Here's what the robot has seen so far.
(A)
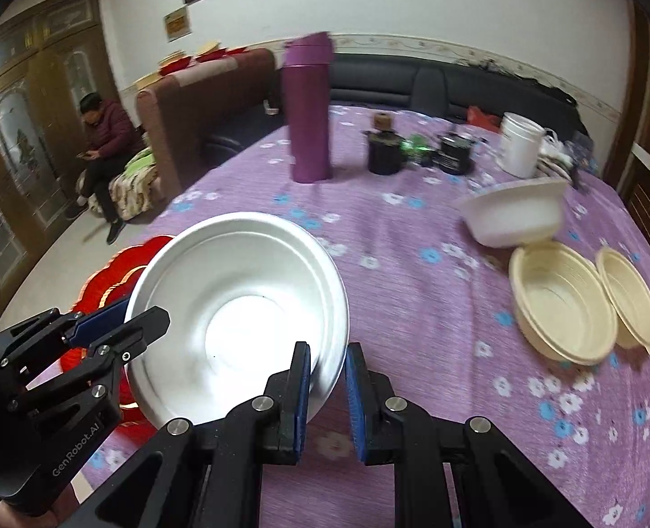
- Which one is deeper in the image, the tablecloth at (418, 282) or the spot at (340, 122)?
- The spot at (340, 122)
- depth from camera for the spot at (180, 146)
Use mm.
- Around 1177mm
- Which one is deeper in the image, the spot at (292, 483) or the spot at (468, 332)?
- The spot at (468, 332)
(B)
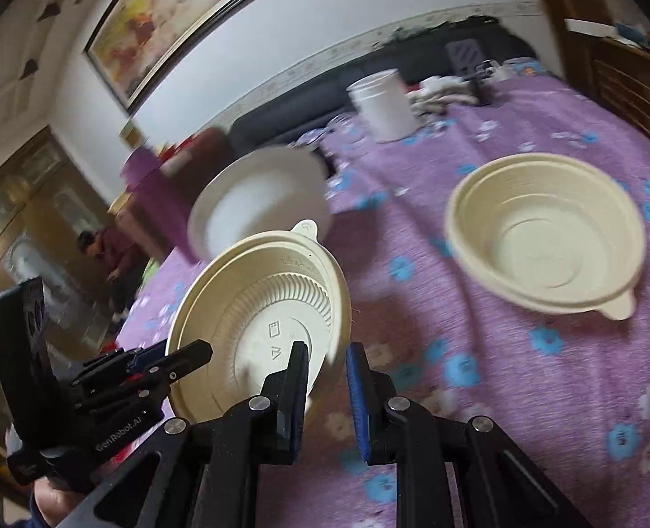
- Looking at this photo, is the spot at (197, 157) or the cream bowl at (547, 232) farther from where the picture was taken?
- The spot at (197, 157)
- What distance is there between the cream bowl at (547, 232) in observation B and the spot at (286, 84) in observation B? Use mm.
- Around 1765mm
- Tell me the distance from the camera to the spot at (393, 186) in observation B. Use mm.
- Around 311mm
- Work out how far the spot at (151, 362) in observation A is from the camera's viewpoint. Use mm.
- Around 133mm
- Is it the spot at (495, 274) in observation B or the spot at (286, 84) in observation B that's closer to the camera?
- The spot at (495, 274) in observation B
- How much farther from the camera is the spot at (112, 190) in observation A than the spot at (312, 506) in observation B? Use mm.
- 1412mm
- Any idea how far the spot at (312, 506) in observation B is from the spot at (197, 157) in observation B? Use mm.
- Around 1856mm
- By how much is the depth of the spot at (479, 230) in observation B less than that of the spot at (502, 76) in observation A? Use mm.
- 820mm
